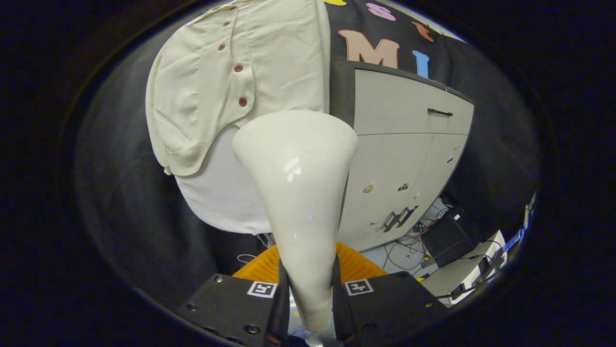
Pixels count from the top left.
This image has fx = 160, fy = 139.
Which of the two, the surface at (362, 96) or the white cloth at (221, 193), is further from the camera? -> white cloth at (221, 193)
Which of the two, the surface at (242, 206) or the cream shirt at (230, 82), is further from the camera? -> surface at (242, 206)
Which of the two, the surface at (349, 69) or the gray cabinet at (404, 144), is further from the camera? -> gray cabinet at (404, 144)
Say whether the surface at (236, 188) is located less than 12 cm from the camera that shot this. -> No.
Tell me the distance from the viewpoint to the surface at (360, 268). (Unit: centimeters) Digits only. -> 9.0
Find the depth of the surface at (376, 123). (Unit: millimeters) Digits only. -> 266
